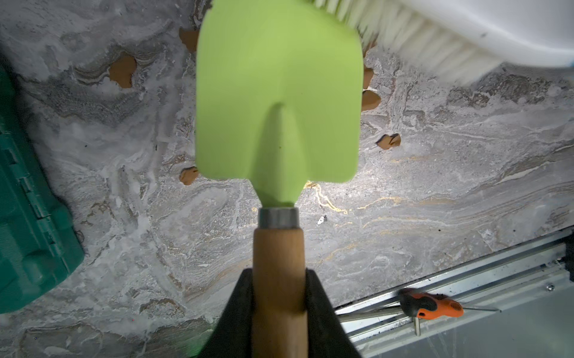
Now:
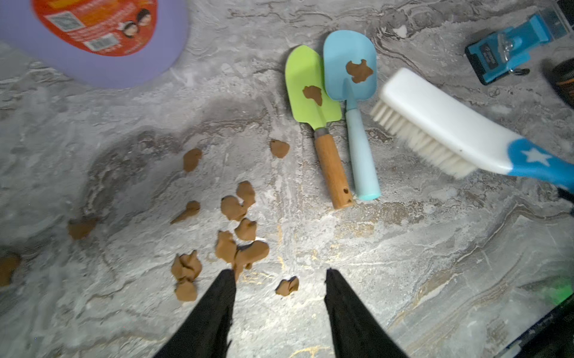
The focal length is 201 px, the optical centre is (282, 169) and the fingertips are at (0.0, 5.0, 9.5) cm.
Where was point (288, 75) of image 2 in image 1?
out of view
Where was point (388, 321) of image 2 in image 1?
[468, 190]
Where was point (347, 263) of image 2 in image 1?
[449, 131]
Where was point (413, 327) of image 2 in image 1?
[488, 199]
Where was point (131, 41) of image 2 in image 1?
out of view
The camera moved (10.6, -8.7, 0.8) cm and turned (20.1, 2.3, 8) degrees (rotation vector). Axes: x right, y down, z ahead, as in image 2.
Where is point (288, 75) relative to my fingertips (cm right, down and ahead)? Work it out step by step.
In image 1: out of view, so can't triangulate
Estimated depth ≈ 24.5 cm
Right of the camera ≈ 0.8 cm
Down from the camera ≈ -10.8 cm
Offset = (right, down, depth) - fingertips = (0.8, -10.8, 24.5) - (0.0, 5.0, 9.5) = (0.8, -15.8, 15.0) cm
Would the fingertips close on that exact spot? no
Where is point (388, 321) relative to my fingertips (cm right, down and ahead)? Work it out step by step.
In image 1: (468, 190)
Lens distortion: small
With the camera's turn undone = (468, 190) rotated by (-20.1, -2.3, -8) degrees = (473, 236)
Disparity in x = 473 - 388 = 85 px
Pixels from centre = 473 - 282 = 191 px
Depth = (focal length * move right - pixels from centre * move ahead) / disparity = (201 * 10.6 - 191 * 0.8) / 85 = (2130.6 - 152.8) / 85 = 1977.8 / 85 = 23.3 cm
Right of the camera ≈ 12.3 cm
Down from the camera ≈ 16.6 cm
Offset = (right, down, depth) - fingertips = (12.3, 16.6, 23.3) - (0.0, 5.0, 9.5) = (12.3, 11.6, 13.8) cm
Would the fingertips close on that exact spot? no
